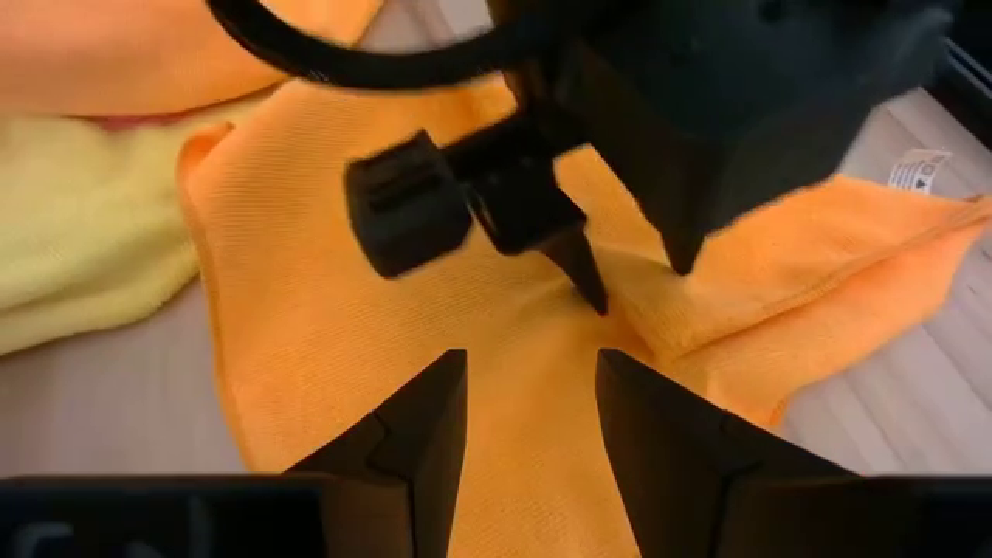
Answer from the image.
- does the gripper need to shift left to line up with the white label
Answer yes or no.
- No
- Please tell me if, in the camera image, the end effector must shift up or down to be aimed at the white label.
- Up
